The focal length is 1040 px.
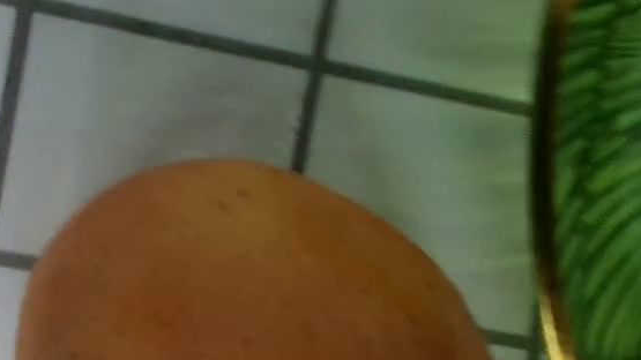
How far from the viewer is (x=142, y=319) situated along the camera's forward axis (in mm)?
127

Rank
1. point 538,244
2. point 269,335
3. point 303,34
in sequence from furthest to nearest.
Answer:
point 303,34, point 538,244, point 269,335

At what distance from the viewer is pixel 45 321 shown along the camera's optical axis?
13.6 centimetres

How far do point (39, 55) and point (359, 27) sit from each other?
0.177 feet

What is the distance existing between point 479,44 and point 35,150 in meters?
0.08

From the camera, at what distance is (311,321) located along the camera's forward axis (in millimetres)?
127

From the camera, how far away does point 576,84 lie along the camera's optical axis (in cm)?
18.7

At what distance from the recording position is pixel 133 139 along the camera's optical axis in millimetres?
171

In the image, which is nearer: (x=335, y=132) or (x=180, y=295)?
(x=180, y=295)

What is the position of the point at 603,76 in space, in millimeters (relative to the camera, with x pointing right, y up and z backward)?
(50, 18, -189)

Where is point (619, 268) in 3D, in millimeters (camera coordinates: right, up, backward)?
(54, -16, -192)

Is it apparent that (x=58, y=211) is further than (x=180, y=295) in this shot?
Yes

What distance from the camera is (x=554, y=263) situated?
15.5 cm

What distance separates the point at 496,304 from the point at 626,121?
40 mm

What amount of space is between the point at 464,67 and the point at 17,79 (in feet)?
0.25

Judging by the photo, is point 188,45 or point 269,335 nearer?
point 269,335

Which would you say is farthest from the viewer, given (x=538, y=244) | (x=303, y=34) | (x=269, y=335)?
(x=303, y=34)

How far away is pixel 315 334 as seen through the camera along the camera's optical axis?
0.13 meters

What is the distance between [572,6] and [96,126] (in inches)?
3.01

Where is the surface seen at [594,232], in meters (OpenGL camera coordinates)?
(0.048, -0.009, -0.188)

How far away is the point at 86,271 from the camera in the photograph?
0.13 metres

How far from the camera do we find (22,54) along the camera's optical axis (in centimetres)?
16.6
